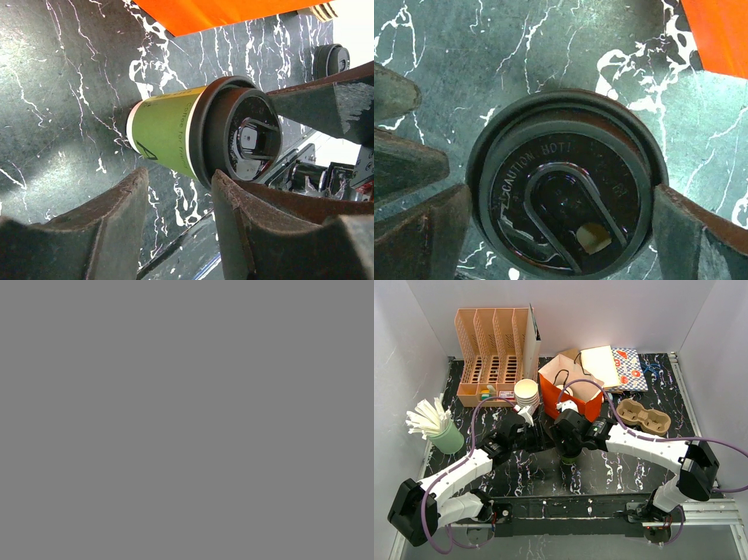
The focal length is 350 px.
fingertips to the black lid at pixel (561, 187) (m) = 0.010
